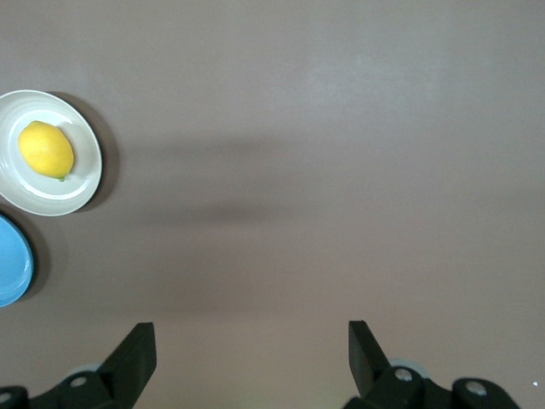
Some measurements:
(1) How far apart are the point at x=171, y=380 and the point at x=520, y=23 in real space, point to point?
Solution: roughly 0.839 m
(2) For this image, determine the depth of the point at x=520, y=23.
Solution: Depth: 0.456 m.
(3) Which one is closer to the lens, the point at x=189, y=83 or the point at x=171, y=380, in this image?
Solution: I'd say the point at x=189, y=83.
(4) In terms of distance from the camera, does the point at x=529, y=37 exceed the point at x=162, y=323?
Solution: no
